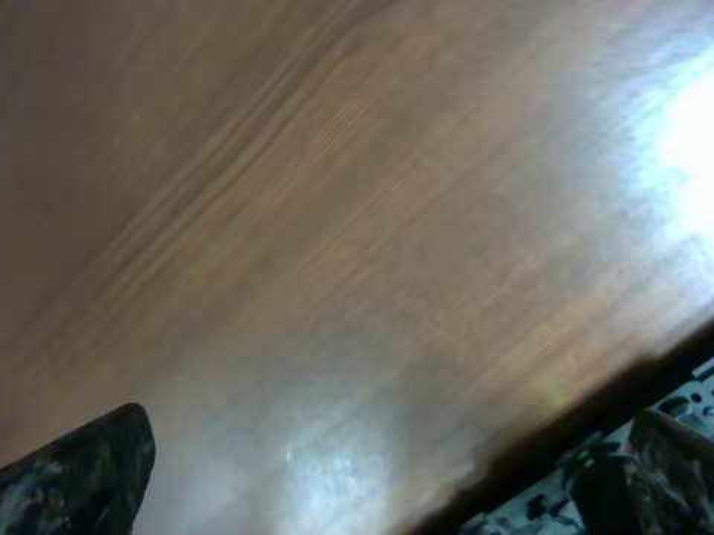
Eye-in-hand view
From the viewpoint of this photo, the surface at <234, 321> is 0.359 m away.
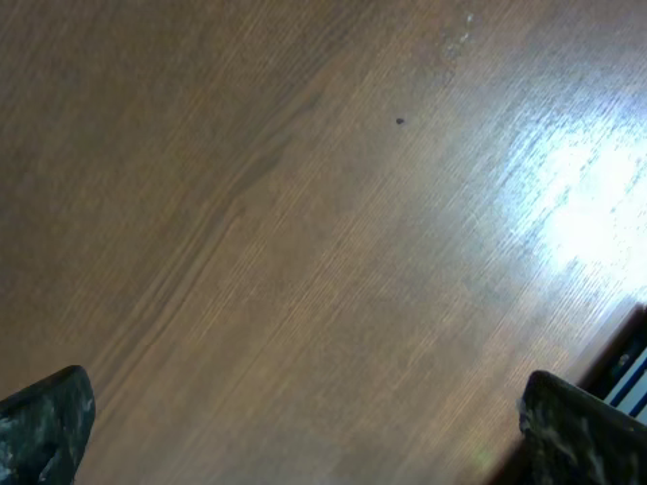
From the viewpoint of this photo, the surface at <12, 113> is 0.295 m away.
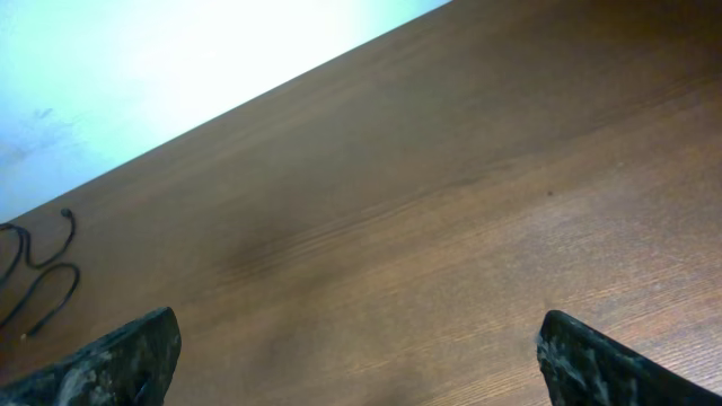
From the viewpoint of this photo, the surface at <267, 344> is 0.474 m away.
